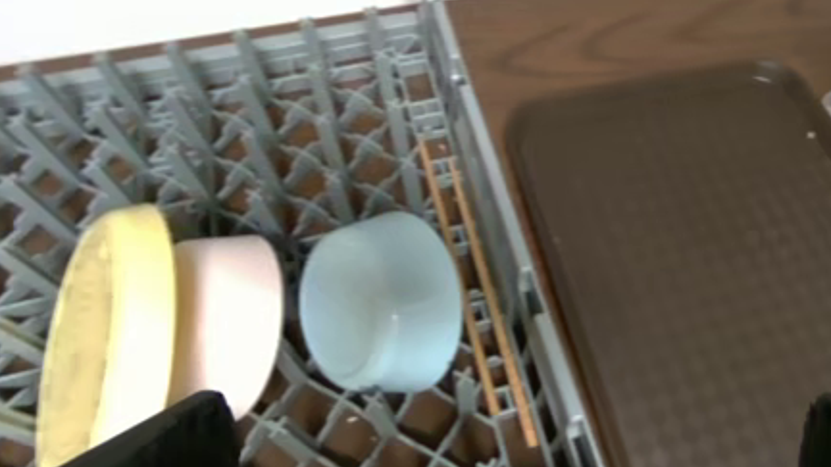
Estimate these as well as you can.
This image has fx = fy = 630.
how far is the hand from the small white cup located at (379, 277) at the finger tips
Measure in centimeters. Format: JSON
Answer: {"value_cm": 27.9}
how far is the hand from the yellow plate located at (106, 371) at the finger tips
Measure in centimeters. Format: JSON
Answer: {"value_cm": 27.6}
